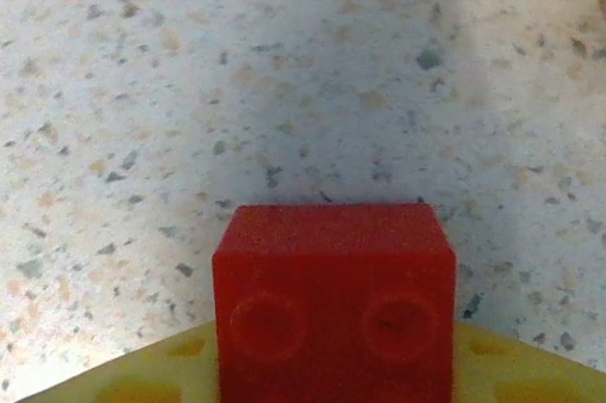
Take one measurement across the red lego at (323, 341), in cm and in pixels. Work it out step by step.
Real size ≈ 3.0 cm
Edges: (218, 341), (450, 341)
Apparent size = 450 − 218 = 232 px
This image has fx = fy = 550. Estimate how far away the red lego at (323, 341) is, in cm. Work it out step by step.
Depth = focal length × real size / apparent size = 550 × 3.0 / 232 = 7.1 cm
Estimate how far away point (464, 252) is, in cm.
9.3
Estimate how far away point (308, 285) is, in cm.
6.9
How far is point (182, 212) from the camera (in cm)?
9.4
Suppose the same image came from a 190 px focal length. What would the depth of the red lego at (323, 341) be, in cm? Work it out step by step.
Depth = focal length × real size / apparent size = 190 × 3.0 / 232 = 2.5 cm
